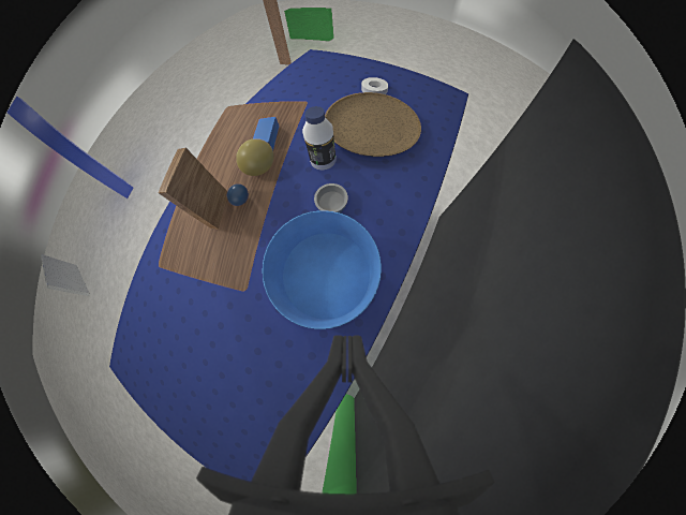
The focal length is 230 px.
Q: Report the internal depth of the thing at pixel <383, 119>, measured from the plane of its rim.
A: 15 mm
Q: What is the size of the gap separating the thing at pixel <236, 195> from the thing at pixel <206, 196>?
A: 15 mm
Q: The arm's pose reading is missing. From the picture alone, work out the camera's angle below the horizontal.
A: 77°
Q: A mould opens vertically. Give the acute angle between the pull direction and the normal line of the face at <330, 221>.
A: 83°
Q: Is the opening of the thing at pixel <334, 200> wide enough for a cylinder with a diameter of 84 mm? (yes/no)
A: no
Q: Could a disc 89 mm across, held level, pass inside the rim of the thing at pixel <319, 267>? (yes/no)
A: yes
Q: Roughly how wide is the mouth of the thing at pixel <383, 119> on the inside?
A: 201 mm
